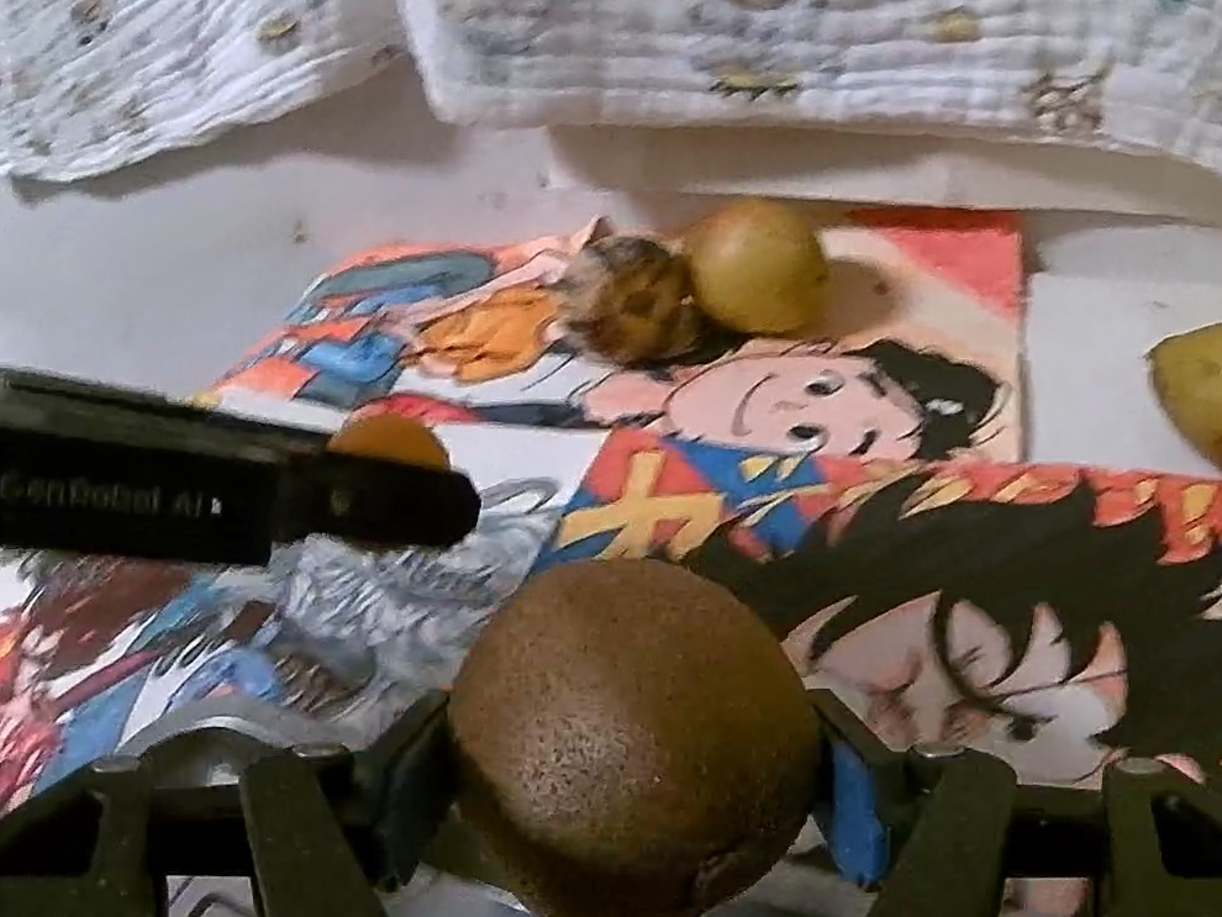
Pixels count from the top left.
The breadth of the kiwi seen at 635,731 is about 4.7 cm.
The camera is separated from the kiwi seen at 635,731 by 10.8 cm.
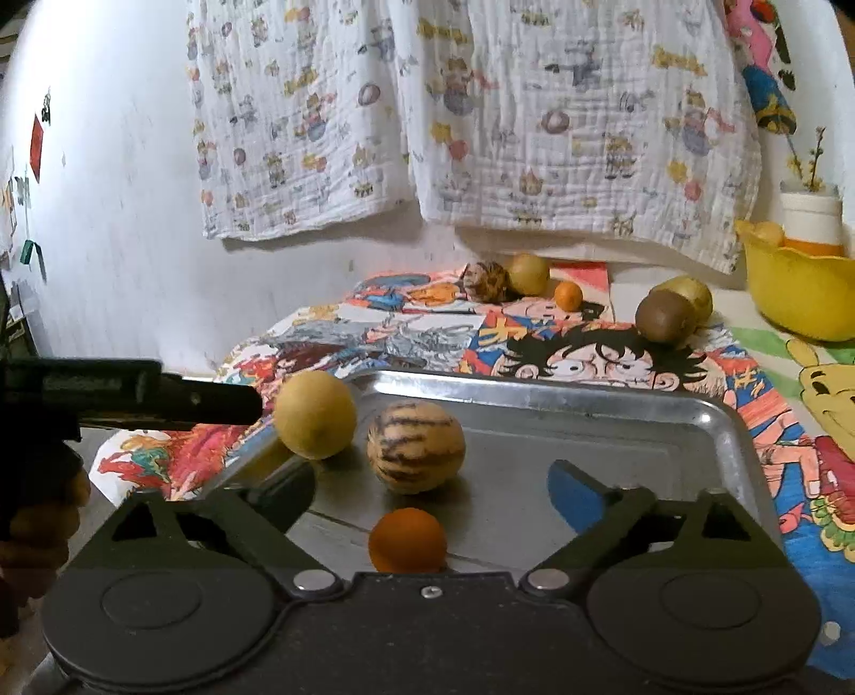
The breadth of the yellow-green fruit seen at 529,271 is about 5.1 cm.
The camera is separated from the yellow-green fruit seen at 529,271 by 46.9 cm.
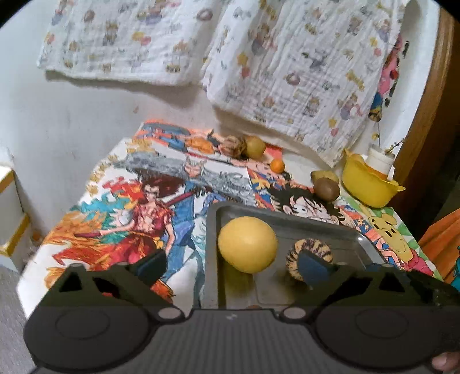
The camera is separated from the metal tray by 19.2 cm.
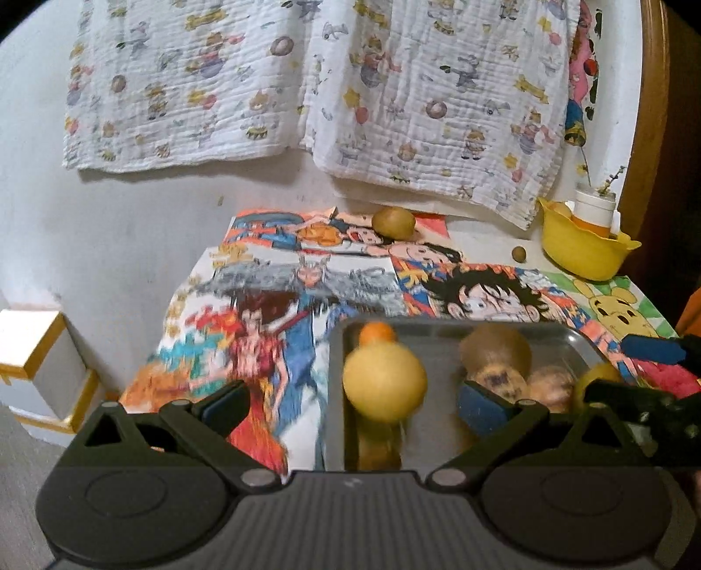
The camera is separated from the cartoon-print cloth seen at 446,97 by 43.6 cm.
